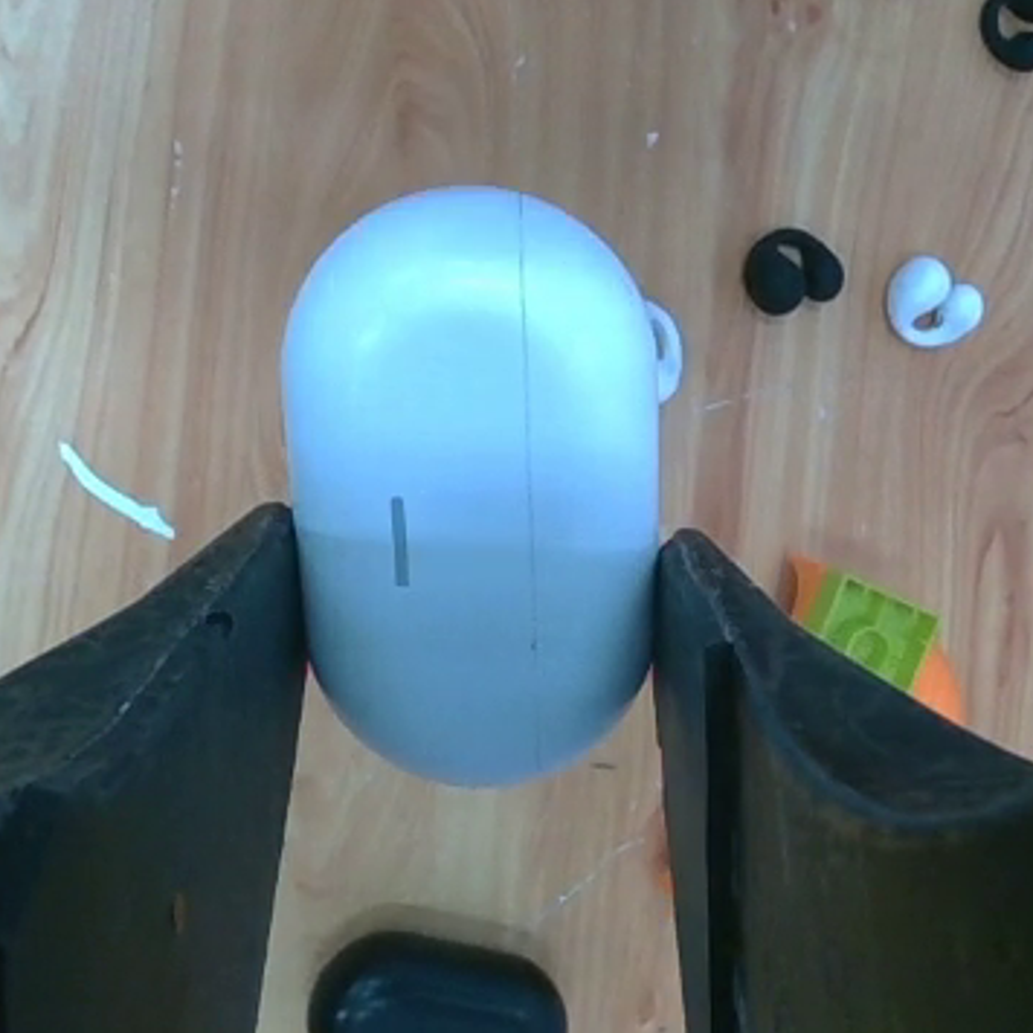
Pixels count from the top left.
Quick one: is the white pill-shaped charging case at column 474, row 471 under 20 mm wide? True or false?
Answer:
false
Guess the length of the white pill-shaped charging case at column 474, row 471.
Answer:
63 mm
what is distance of the white earbud to the camera
Answer:
342 mm
Farther one, the white pill-shaped charging case at column 474, row 471 or the closed black case at column 439, row 1019?
Answer:
the closed black case
